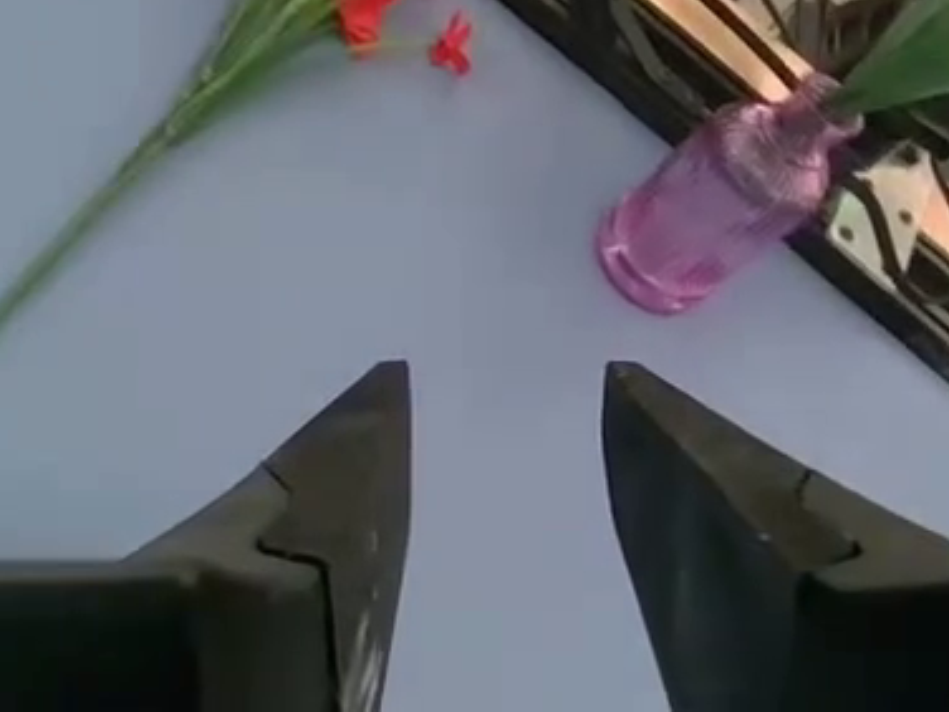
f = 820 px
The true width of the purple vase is 2.3 inches.
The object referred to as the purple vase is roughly 4.9 inches long.
